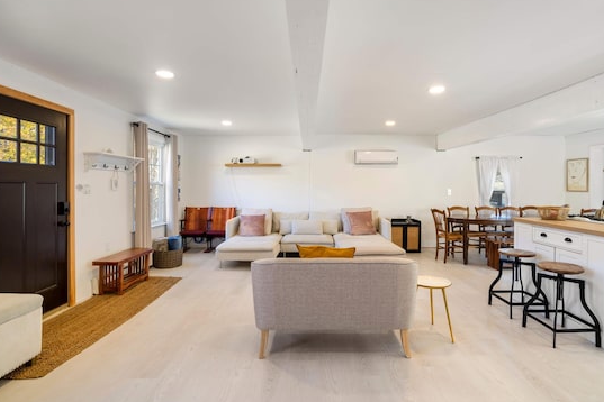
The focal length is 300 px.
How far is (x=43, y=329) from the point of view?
290 cm

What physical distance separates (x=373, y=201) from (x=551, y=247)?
11.8ft

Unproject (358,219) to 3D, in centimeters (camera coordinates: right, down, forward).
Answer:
(105, 33, 564)

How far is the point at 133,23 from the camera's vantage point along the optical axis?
1885mm

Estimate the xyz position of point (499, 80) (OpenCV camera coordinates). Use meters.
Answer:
(1.94, -1.19, 2.87)

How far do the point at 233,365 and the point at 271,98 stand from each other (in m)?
2.72

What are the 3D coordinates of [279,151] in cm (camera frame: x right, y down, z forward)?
(-47, -107, 638)

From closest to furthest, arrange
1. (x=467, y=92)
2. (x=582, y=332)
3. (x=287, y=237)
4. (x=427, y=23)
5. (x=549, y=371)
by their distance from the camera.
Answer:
1. (x=427, y=23)
2. (x=549, y=371)
3. (x=582, y=332)
4. (x=467, y=92)
5. (x=287, y=237)

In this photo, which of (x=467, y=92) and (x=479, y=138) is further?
(x=479, y=138)

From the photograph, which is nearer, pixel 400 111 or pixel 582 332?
pixel 582 332

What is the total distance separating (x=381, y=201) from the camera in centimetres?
639

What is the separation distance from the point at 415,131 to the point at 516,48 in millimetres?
3773

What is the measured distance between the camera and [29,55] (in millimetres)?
2430

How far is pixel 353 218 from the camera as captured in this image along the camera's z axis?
5663 millimetres

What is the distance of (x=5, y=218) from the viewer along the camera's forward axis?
2654 mm

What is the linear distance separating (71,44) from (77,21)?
1.37 ft

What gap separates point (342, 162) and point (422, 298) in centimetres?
341

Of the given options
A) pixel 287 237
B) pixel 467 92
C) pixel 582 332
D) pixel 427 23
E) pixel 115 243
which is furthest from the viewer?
pixel 287 237

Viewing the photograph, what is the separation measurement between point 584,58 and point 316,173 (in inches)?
178

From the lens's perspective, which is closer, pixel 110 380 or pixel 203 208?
pixel 110 380

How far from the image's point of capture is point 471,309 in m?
3.28

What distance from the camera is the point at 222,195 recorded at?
6.48m

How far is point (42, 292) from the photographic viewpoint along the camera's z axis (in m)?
3.07
